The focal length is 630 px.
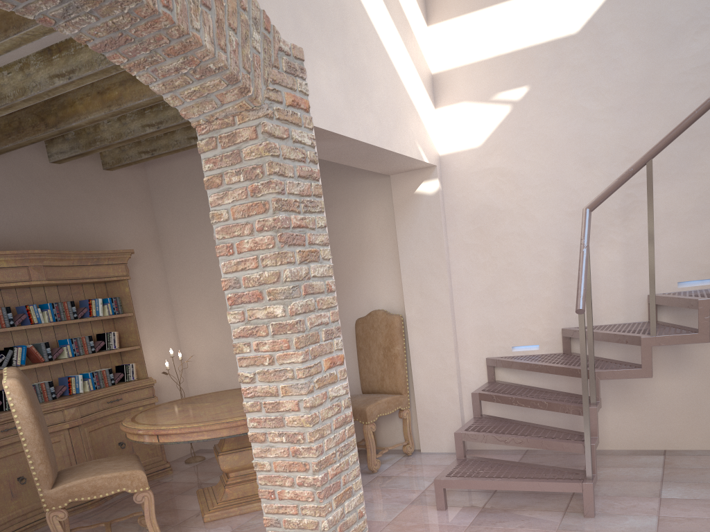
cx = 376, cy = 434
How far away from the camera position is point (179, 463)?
19.9 ft

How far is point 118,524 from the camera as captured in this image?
14.8ft

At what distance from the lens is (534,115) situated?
173 inches

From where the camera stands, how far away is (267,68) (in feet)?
9.11

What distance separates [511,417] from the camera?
504 centimetres

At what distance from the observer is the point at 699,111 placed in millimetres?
3233

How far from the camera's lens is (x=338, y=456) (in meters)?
3.31

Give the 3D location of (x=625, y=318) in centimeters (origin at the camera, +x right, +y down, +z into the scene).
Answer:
(178, -83, 449)

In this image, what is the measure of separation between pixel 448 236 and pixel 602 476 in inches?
85.2

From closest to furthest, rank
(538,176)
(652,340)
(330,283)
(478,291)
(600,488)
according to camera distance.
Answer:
(330,283) < (652,340) < (600,488) < (538,176) < (478,291)

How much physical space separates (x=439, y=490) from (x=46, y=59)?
329cm

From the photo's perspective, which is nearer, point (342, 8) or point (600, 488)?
point (342, 8)

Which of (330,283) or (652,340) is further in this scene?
(652,340)

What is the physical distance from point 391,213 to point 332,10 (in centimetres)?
181

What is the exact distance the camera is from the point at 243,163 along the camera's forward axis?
2.87 m

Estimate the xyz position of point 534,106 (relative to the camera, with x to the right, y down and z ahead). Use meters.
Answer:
(1.10, -2.29, 4.39)

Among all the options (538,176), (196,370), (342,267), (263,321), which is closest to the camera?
(263,321)

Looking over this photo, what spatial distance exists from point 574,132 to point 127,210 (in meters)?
3.90

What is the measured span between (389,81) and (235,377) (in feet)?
10.2

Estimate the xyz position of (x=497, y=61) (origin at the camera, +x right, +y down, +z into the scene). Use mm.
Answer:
(851, -2619, 4415)

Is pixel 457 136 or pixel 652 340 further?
pixel 457 136

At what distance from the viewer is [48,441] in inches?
146

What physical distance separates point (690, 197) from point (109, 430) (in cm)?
468
